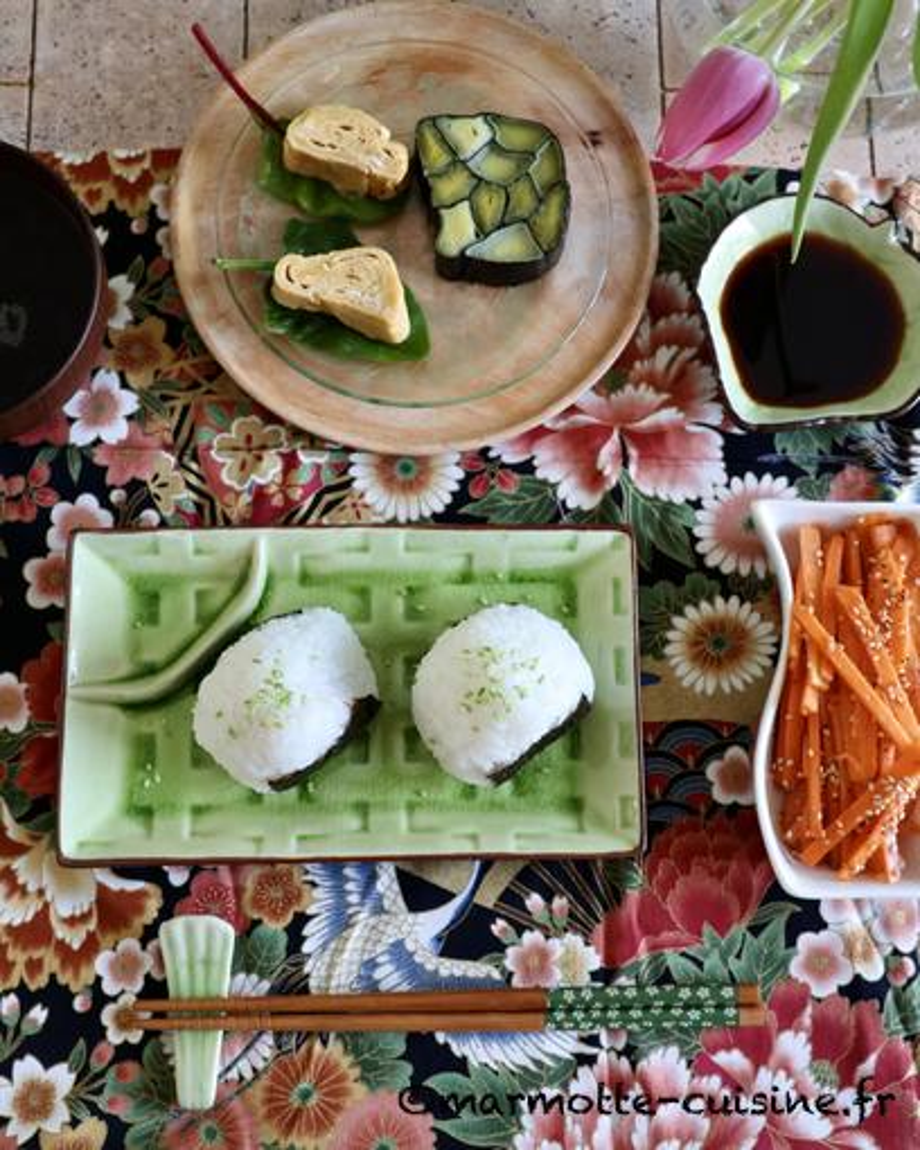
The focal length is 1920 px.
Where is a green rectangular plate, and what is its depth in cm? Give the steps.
Pixel: (379, 772)
Edge pixels: (68, 704), (637, 695)
Span in pixels = sqrt((637 - 68)**2 + (704 - 695)**2) = 569 px
True span ~ 20.4 cm
Distance from the camera = focal length * true span / span in pixels = 1920 * 20.4 / 569 = 68.8 cm
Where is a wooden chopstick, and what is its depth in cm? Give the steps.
Pixel: (425, 1011)
Edge pixels: (131, 1015), (763, 1006)
Span in pixels = sqrt((763 - 131)**2 + (1015 - 1006)**2) = 632 px
True span ~ 22.0 cm
Distance from the camera = focal length * true span / span in pixels = 1920 * 22.0 / 632 = 66.8 cm
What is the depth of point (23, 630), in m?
0.705
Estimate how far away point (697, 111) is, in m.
0.679
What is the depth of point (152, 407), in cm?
72.4
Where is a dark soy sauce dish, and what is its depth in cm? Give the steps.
Pixel: (810, 323)
Edge pixels: (722, 298), (900, 346)
Span in pixels = sqrt((900 - 722)**2 + (346 - 298)**2) = 184 px
True span ~ 6.9 cm
Distance from the camera = focal length * true span / span in pixels = 1920 * 6.9 / 184 = 72.0 cm
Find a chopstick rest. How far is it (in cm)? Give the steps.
Pixel: (188, 982)
Edge pixels: (197, 916), (197, 1108)
Span in pixels = 1108 - 916 = 192 px
True span ~ 6.7 cm
Distance from the camera = focal length * true span / span in pixels = 1920 * 6.7 / 192 = 67.0 cm
